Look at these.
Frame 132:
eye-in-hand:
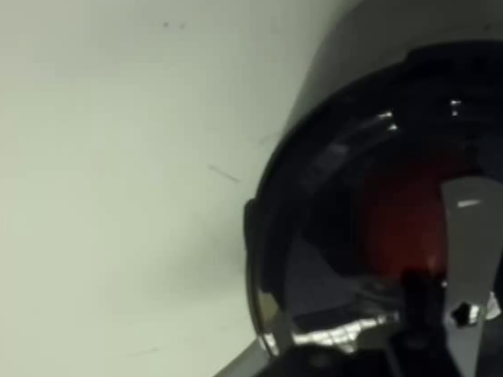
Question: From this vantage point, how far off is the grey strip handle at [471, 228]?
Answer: approximately 15.1 cm

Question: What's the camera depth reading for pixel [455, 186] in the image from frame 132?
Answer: approximately 15.2 cm

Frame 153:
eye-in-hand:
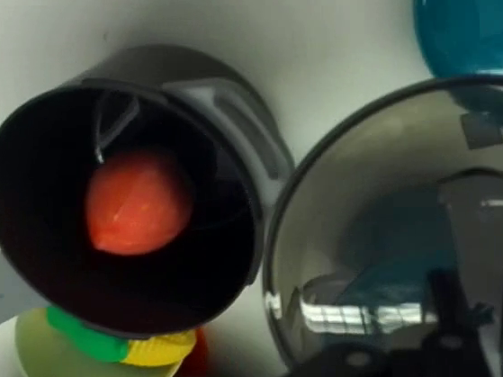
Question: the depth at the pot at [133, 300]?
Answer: approximately 31.3 cm

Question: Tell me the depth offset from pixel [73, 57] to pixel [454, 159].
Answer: approximately -17.5 cm

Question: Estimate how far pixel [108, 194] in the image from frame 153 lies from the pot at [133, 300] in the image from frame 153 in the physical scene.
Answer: approximately 5.0 cm

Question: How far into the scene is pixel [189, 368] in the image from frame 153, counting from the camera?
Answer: approximately 39.6 cm

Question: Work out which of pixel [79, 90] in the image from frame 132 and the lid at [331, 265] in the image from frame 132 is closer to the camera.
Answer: the lid at [331, 265] in the image from frame 132

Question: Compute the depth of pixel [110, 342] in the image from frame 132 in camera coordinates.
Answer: approximately 33.2 cm

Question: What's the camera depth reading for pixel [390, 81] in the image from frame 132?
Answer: approximately 14.6 cm

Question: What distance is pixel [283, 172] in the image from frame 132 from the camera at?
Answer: approximately 16.4 cm

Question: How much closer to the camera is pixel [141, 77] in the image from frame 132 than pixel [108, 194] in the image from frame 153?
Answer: 5.7 cm

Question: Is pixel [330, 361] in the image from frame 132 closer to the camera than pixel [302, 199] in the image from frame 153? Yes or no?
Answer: yes

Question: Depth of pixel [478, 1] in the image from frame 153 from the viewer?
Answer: approximately 29.6 cm

